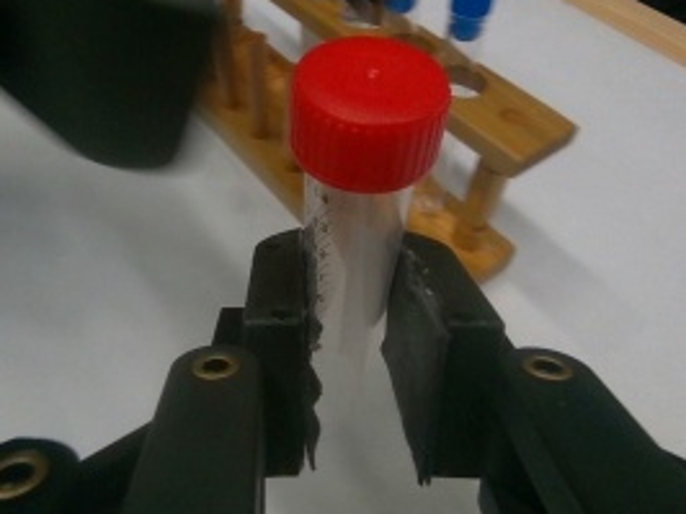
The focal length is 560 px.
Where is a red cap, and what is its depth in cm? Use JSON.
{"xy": [372, 83], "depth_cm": 5.8}
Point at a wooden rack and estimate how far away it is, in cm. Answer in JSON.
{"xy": [504, 122], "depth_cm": 20.6}
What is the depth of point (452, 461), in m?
0.080
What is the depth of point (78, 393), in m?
0.226
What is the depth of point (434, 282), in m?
0.080
